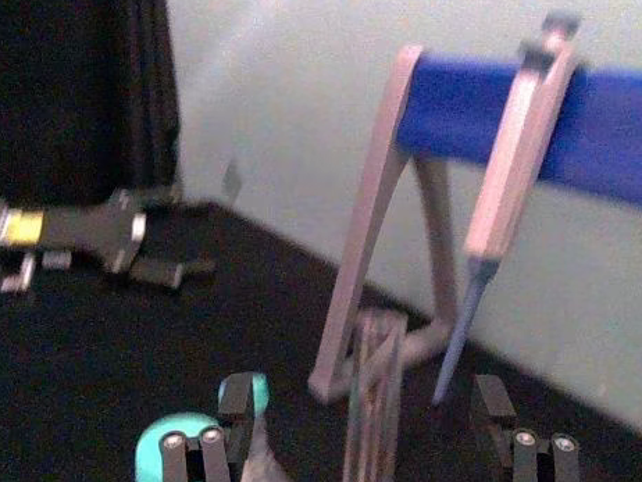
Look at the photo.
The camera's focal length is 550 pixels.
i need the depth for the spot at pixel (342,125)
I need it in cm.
About 63.9 centimeters.

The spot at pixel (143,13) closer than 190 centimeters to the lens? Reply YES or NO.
YES.

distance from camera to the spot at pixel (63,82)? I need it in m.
About 0.921 meters.

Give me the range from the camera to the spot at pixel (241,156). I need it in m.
About 0.853 meters.

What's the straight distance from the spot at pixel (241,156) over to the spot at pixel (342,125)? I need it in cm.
About 26.1 centimeters.

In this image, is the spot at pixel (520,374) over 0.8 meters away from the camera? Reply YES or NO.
NO.

